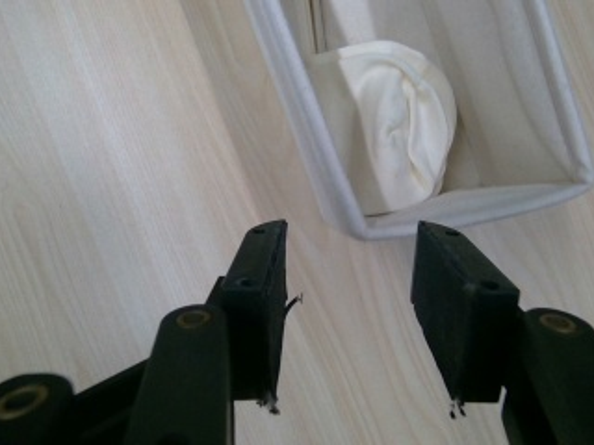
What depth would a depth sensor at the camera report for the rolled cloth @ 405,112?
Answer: Roughly 0.20 m.
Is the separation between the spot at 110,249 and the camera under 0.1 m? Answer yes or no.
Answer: No.
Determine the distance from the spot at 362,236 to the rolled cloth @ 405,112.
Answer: Roughly 0.08 m.
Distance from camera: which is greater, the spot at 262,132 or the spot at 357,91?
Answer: The spot at 262,132.
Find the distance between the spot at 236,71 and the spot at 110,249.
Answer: Roughly 0.14 m.
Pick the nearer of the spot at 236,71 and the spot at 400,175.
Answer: The spot at 400,175.
